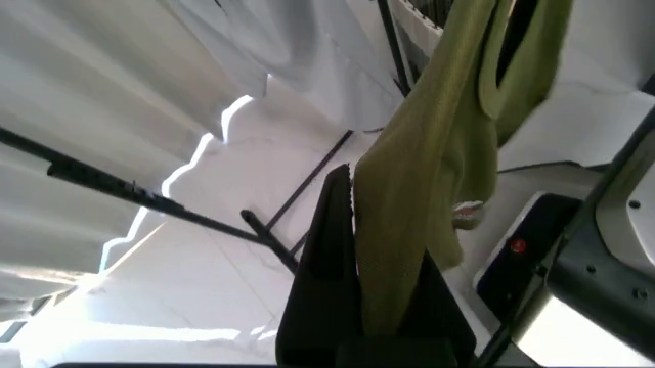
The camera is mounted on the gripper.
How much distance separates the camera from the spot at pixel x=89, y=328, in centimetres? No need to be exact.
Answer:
Depth: 136cm.
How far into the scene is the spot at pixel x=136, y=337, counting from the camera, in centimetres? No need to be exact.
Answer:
I'd estimate 126cm.
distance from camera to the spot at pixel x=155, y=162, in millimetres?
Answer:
Looks like 1380mm.
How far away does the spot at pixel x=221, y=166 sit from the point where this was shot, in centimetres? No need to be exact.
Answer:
About 142cm from the camera.
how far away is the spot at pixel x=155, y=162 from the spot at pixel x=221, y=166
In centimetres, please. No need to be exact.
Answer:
approx 27cm
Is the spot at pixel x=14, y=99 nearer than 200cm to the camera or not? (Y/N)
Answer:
Y
